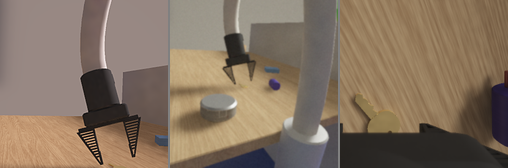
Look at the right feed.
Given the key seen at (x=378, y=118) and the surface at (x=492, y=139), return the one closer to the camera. key seen at (x=378, y=118)
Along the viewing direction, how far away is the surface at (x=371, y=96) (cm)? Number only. 16.1
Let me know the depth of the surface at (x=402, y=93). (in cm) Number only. 17.1
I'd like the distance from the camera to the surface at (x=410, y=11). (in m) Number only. 0.153
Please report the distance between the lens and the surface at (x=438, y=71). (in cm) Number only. 17.9
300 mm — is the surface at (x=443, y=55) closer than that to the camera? yes
